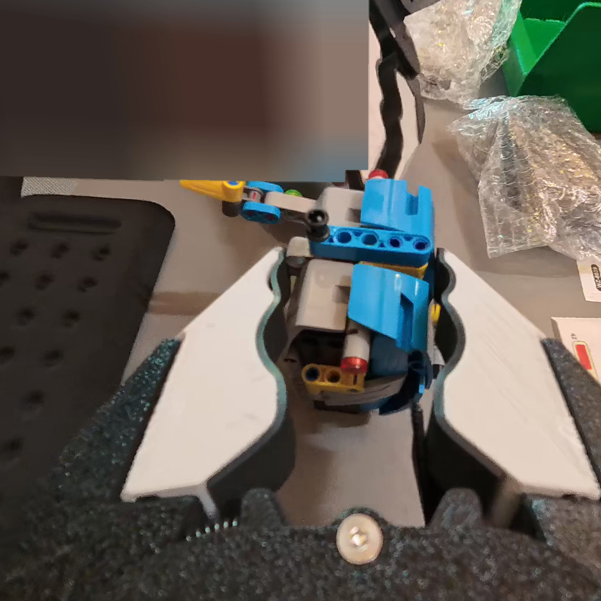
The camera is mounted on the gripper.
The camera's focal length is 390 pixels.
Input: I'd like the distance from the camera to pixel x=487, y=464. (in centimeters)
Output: 6.1
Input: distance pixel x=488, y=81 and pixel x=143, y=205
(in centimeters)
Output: 32.2
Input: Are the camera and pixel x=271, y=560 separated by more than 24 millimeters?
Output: Yes
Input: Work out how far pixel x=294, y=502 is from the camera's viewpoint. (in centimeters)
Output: 19.6
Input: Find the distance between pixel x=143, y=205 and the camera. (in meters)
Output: 0.269
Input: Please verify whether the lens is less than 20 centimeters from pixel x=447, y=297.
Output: Yes
